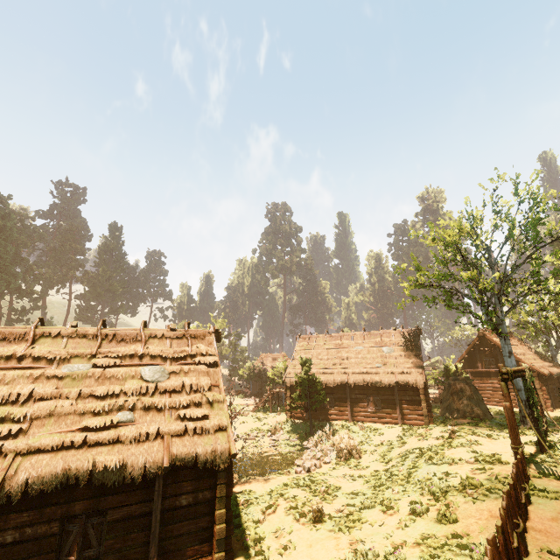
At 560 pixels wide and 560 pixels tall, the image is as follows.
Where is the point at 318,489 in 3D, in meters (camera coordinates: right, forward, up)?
(1.85, 13.34, -9.98)

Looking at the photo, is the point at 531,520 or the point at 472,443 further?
the point at 472,443

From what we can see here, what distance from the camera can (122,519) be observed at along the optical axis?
8305 mm

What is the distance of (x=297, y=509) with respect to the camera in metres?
11.3

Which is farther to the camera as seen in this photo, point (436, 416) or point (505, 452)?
point (436, 416)

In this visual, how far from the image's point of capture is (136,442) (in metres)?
8.92

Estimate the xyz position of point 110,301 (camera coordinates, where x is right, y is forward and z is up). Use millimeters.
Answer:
(-39040, 64562, -4943)

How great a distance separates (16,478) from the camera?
24.2 feet

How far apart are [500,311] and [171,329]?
2143cm

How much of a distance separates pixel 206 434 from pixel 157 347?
4635 millimetres

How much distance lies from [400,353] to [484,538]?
18.4 m

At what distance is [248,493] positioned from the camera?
14.1m

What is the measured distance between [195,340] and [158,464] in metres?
5.73

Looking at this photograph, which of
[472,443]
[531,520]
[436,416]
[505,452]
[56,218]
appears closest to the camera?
[531,520]

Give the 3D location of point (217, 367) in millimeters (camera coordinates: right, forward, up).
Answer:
(-2823, 12633, -3967)

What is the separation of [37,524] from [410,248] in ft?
279

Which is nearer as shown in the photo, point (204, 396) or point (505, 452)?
point (204, 396)

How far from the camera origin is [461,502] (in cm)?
940

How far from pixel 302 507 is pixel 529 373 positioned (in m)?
11.8

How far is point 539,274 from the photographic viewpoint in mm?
19688

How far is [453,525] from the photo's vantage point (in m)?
8.40

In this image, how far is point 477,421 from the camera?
18922mm

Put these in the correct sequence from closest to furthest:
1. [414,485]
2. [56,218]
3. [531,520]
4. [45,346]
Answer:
[531,520] < [45,346] < [414,485] < [56,218]
